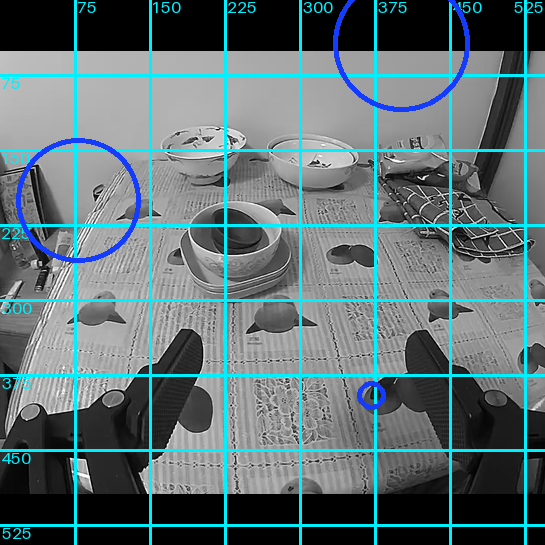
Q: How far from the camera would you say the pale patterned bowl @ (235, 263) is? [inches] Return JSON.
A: {"estimate_in": 14.8}
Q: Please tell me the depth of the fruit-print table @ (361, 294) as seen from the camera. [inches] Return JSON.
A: {"estimate_in": 17.1}
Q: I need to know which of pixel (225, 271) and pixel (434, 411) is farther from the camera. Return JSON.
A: {"estimate": "pixel (225, 271)"}
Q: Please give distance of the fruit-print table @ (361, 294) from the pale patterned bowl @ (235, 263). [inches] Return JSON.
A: {"estimate_in": 7.2}
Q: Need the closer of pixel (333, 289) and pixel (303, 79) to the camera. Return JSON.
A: {"estimate": "pixel (333, 289)"}
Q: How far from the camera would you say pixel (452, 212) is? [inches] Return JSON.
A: {"estimate_in": 21.7}
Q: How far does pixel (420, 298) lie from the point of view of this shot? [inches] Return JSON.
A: {"estimate_in": 16.9}
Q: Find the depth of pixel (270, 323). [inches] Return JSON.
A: {"estimate_in": 15.4}
